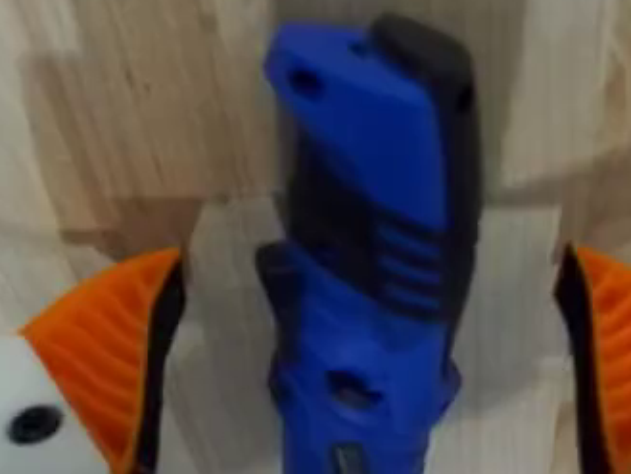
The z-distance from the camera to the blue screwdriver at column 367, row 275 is 7.4 inches.
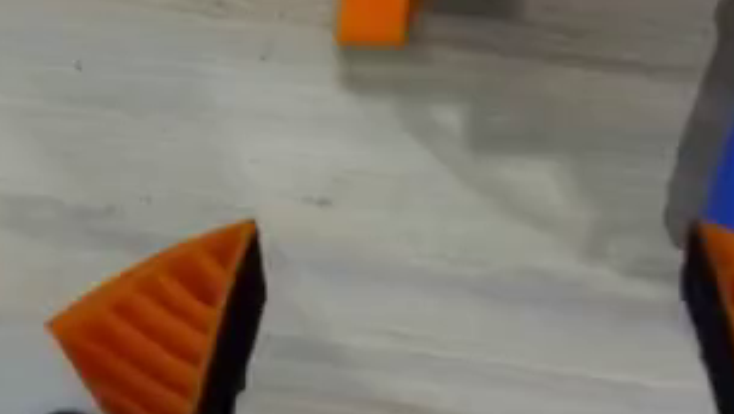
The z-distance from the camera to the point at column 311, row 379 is 16.8 inches.
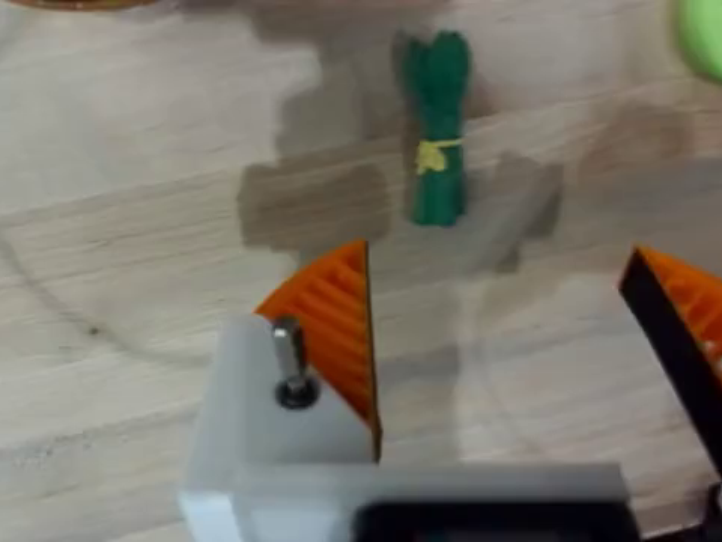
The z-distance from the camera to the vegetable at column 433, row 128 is 11.3 inches.
